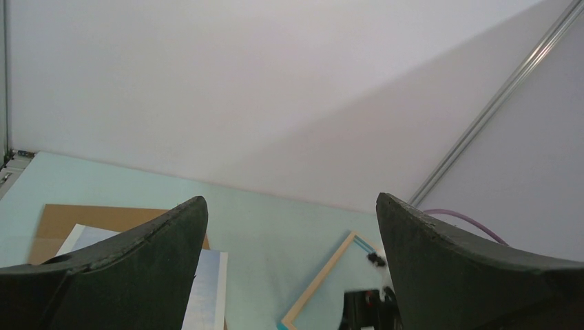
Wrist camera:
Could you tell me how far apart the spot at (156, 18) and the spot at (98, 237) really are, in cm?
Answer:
43.7 centimeters
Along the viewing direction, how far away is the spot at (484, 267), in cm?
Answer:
6.6 centimeters
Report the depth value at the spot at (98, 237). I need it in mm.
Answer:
559 millimeters
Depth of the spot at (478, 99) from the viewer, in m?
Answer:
0.908 meters
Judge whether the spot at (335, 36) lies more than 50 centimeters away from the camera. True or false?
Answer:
true
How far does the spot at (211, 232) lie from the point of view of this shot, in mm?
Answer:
692 millimeters
